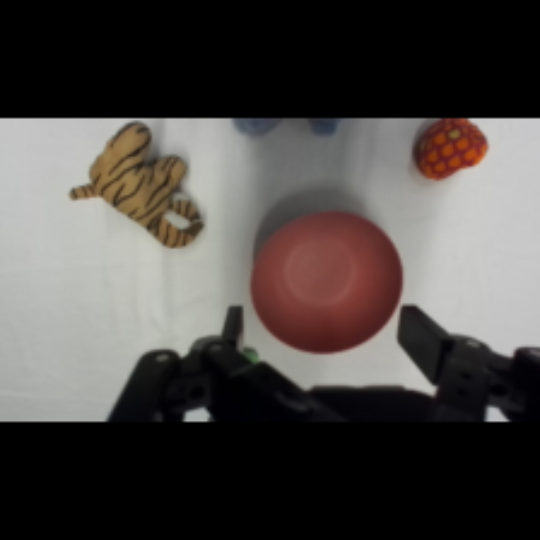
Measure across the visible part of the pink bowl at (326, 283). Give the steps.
Physical span ≈ 17.6 cm
Opposite edges: (274, 335), (380, 229)
Span in the image = √((380 - 274)² + (335 - 229)²) = 150 px
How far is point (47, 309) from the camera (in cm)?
41.4
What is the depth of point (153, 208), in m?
0.32
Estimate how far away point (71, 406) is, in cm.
46.1
